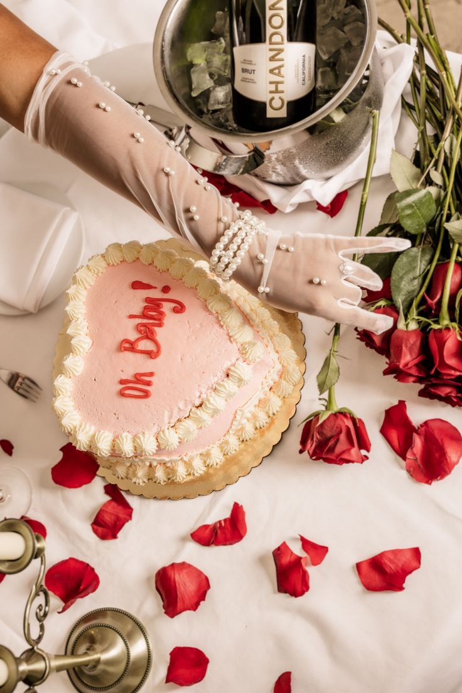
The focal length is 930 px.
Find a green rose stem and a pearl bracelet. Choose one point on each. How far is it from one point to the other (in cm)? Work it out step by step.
Green rose stem: pixel (358, 233), depth ~ 95.4 cm
Pearl bracelet: pixel (235, 244), depth ~ 90.9 cm
Difference in the image plane ~ 12.7 cm
Depth difference = 95.4 - 90.9 = 4.5 cm
Distance = sqrt(difference in the image plane**2 + depth difference**2) = sqrt(12.7**2 + 4.5**2) = 13.5 cm
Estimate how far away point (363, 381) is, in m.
1.049
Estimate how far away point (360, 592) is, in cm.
99.9
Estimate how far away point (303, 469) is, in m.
1.039
